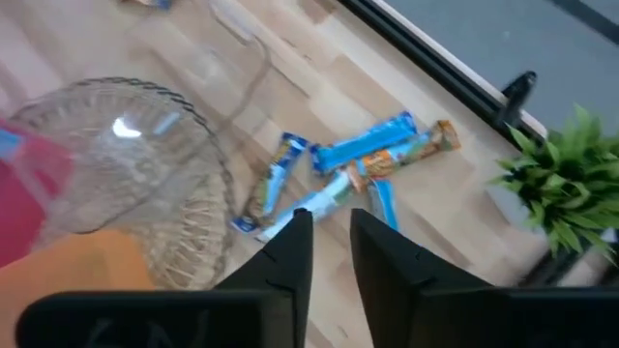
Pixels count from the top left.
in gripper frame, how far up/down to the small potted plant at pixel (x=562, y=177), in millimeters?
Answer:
You'd move 40 millimeters down.
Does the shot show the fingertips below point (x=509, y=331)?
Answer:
No.
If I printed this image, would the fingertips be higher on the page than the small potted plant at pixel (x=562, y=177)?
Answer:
No.
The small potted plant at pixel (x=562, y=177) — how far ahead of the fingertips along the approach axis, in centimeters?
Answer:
It's 14.7 centimeters.
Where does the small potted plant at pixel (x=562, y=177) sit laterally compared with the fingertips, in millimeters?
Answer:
I'd say 202 millimeters right.
